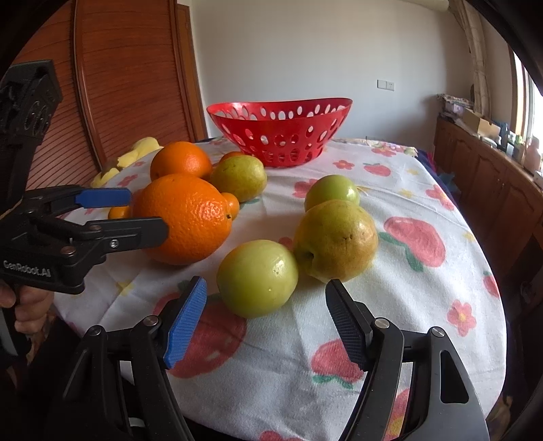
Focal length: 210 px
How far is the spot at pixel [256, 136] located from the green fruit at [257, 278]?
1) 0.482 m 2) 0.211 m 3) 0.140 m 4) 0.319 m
2)
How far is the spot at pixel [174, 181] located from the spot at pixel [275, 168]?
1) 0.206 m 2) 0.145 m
1)
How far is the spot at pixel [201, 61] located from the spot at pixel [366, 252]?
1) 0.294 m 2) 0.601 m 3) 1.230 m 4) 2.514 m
4)
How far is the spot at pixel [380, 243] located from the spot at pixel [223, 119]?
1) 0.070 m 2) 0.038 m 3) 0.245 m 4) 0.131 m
3)
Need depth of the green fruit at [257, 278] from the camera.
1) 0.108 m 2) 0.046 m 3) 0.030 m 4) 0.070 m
1)
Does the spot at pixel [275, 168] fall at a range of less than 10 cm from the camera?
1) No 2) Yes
1)
